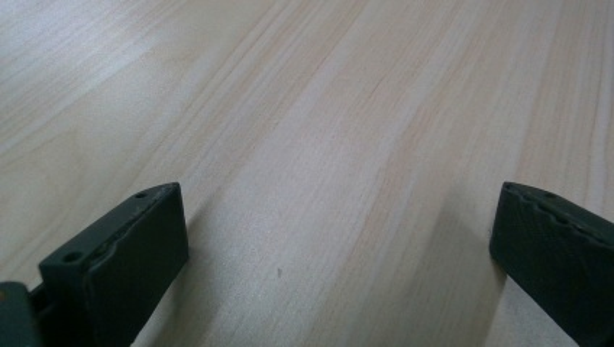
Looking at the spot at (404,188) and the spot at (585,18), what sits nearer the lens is the spot at (404,188).
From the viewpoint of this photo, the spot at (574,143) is 12cm away.
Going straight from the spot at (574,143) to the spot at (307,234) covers 10cm.
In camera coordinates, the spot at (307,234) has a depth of 10cm.
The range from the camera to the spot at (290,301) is 9cm.
